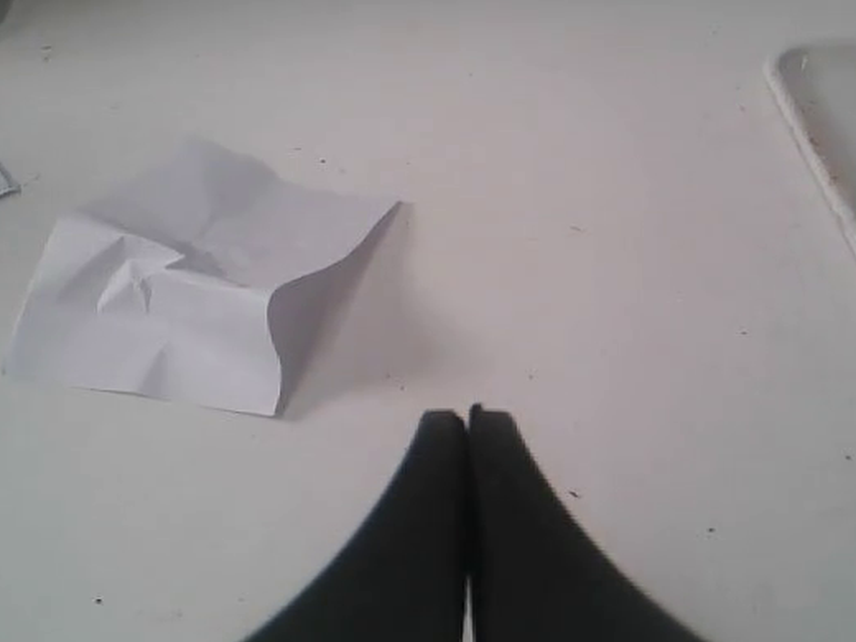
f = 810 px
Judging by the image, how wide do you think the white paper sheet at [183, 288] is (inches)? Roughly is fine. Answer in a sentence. Measured across, the white paper sheet at [183, 288] comes to 4 in.
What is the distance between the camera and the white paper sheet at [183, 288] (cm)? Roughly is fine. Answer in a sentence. From where the picture was taken, the white paper sheet at [183, 288] is about 29 cm away.
